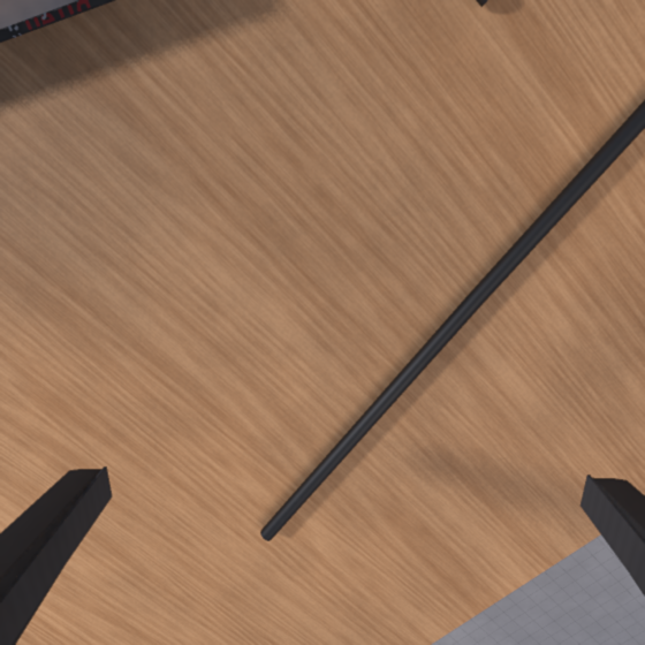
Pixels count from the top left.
How far is it from the surface at <591, 136> over to the surface at <98, 200>?
Answer: 122 mm
Which sits closer to the camera, the surface at <196, 507> or the surface at <141, 250>, in this frame?
Answer: the surface at <141, 250>
please estimate depth for the surface at <573, 617>
Answer: 1012 mm
